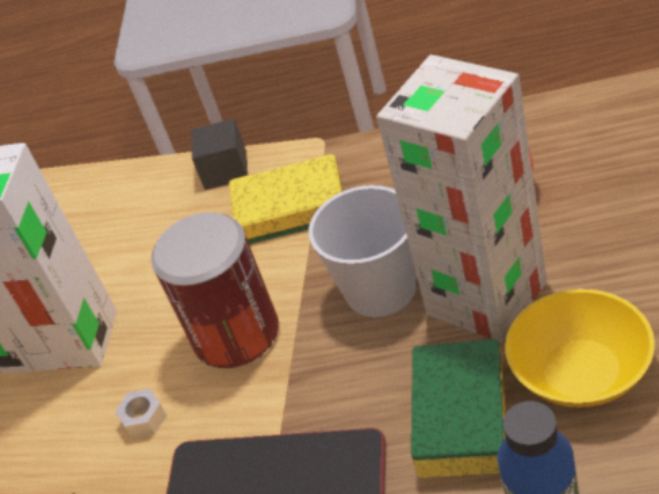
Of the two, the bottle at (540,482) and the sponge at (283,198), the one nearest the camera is the bottle.
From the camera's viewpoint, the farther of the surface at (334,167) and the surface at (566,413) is the surface at (334,167).
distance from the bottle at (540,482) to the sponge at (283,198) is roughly 0.398 metres
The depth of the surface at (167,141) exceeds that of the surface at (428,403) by 1.309 metres.
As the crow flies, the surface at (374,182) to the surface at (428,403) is 0.274 metres.
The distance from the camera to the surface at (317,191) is 0.973 metres.
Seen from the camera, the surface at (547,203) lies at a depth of 0.938 metres.
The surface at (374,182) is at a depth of 1.005 metres.
